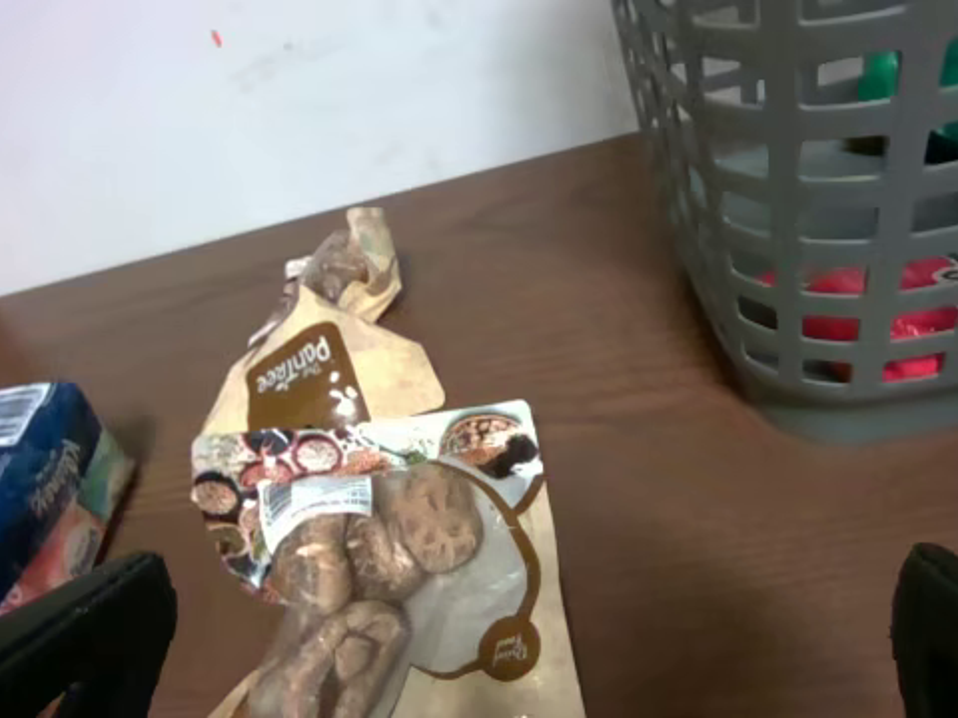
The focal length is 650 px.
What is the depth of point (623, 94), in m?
0.575
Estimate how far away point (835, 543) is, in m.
0.251
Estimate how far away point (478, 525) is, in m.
0.283
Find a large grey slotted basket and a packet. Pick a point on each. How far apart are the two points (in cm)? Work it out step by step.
Large grey slotted basket: at (743, 112), depth ≈ 18.1 cm
Packet: at (398, 541), depth ≈ 26.0 cm
Difference across the image ≈ 17.8 cm
Depth difference = 26.0 - 18.1 = 7.9 cm
Straight-line distance = sqrt(difference across the image^2 + depth difference^2) = sqrt(17.8^2 + 7.9^2) = 19.5 cm
